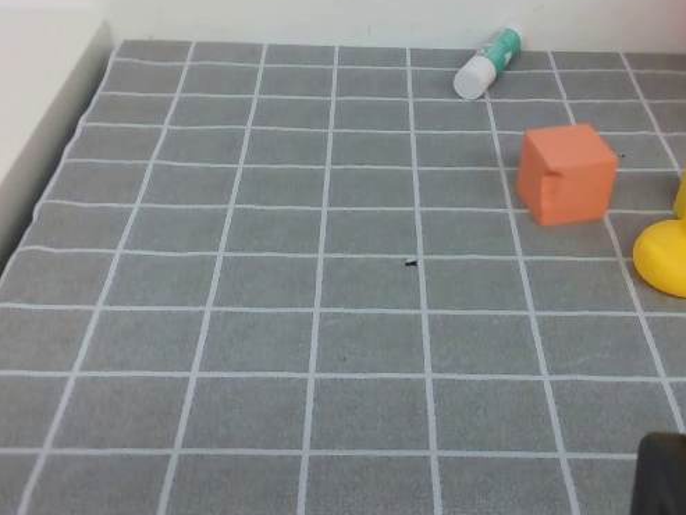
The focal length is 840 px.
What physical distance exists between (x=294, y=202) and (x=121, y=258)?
93mm

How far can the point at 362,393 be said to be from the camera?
13.41 inches

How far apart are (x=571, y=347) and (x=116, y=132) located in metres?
0.291

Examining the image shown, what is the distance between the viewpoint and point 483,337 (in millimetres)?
366

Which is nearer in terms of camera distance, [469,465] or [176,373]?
[469,465]

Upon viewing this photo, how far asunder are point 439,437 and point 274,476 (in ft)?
0.212

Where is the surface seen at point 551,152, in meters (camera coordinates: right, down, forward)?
(0.104, -0.052, 0.416)

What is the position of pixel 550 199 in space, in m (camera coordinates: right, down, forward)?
(0.104, -0.029, 0.419)

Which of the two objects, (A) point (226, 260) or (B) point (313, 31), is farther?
(B) point (313, 31)

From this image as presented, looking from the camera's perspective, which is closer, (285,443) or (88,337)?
(285,443)

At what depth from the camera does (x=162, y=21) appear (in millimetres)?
587

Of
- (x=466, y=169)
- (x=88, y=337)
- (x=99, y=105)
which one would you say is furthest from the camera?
(x=99, y=105)

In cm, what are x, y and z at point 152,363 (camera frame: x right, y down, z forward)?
(-8.0, 4.5, 35.5)

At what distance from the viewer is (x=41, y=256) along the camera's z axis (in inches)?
16.15

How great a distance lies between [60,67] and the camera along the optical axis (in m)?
0.526

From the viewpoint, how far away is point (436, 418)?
0.330m

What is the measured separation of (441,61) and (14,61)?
0.891 feet

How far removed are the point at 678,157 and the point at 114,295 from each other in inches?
12.55

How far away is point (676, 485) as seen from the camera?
9.2cm

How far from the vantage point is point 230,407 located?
0.335m

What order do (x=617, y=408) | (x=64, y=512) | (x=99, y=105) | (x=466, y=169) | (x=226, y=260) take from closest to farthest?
1. (x=64, y=512)
2. (x=617, y=408)
3. (x=226, y=260)
4. (x=466, y=169)
5. (x=99, y=105)

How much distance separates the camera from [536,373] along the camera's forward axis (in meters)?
0.348

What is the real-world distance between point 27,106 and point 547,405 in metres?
0.336
